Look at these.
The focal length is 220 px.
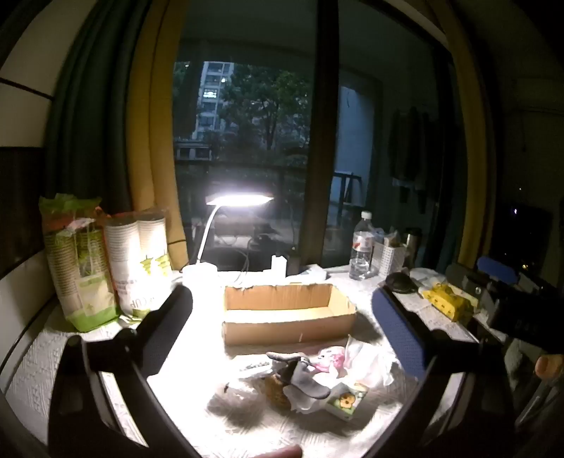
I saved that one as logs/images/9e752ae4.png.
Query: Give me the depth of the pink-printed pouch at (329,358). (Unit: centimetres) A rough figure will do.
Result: around 30 cm
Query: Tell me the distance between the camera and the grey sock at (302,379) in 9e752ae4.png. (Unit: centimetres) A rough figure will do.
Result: around 24 cm
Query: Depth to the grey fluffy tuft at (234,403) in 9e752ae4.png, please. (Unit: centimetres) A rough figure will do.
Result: around 23 cm
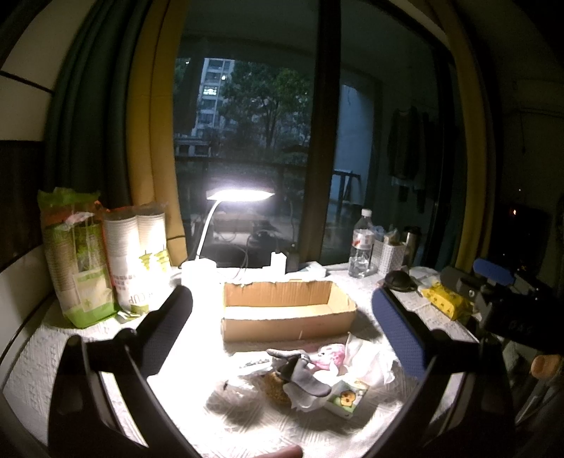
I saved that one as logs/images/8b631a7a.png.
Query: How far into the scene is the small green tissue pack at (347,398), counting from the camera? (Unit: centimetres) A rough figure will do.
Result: around 22 cm
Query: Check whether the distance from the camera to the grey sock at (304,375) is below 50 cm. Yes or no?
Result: yes
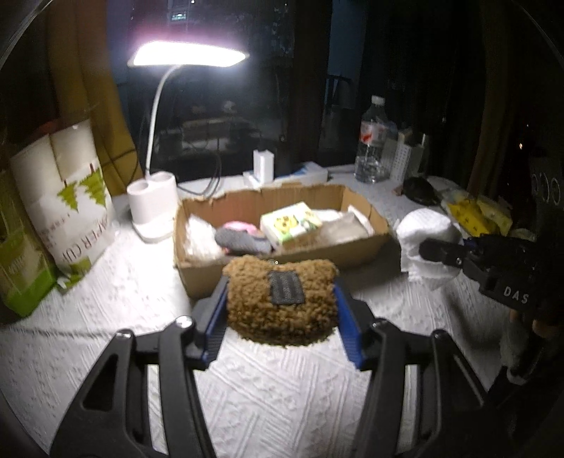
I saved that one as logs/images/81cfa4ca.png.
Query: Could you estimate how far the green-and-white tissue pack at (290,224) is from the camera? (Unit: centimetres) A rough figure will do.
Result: around 25 cm
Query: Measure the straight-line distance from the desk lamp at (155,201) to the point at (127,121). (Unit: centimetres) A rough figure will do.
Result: around 21 cm
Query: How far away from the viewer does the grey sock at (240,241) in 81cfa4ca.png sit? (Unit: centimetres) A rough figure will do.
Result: around 24 cm
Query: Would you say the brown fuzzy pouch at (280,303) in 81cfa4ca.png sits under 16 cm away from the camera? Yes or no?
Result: yes
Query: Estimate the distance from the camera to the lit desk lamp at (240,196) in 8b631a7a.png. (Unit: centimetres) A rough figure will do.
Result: around 39 cm
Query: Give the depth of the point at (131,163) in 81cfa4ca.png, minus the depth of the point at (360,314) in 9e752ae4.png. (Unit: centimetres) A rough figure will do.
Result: -11 cm
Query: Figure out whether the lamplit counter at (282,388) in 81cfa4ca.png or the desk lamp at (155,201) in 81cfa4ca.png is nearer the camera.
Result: the lamplit counter
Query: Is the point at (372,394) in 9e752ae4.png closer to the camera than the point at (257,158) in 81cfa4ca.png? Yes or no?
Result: yes
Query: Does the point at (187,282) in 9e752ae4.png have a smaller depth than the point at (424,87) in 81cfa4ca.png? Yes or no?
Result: yes
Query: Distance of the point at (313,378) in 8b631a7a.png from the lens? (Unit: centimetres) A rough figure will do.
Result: around 24 cm
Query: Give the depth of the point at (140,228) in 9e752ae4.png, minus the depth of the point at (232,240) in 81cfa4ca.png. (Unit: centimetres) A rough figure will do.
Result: 13 cm
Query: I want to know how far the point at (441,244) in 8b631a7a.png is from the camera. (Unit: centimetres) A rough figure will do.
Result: around 103 cm
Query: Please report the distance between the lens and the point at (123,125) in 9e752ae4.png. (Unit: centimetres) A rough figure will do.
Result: around 38 cm
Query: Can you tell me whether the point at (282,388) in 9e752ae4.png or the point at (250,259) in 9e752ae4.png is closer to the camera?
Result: the point at (282,388) in 9e752ae4.png
